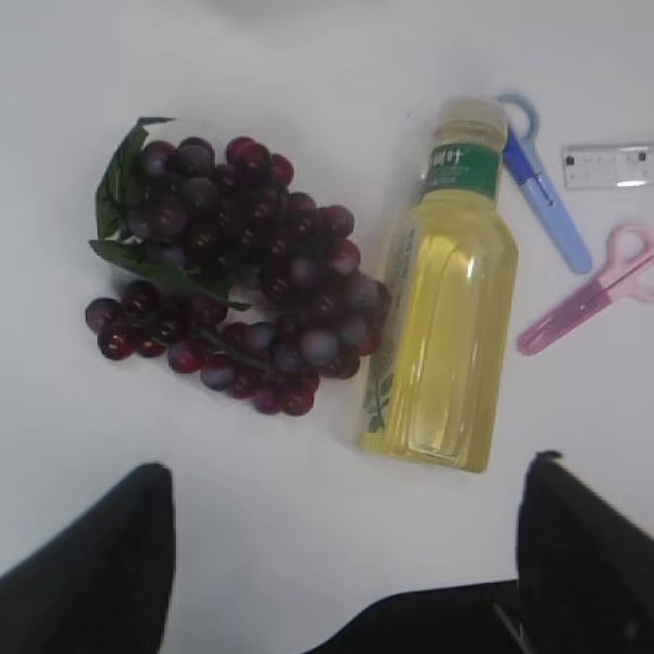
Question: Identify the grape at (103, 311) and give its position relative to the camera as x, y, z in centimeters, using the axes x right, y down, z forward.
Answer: (-11.4, -0.7, 35.4)

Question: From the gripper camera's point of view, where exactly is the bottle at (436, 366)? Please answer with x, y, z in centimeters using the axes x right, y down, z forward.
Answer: (5.1, 2.1, 35.6)

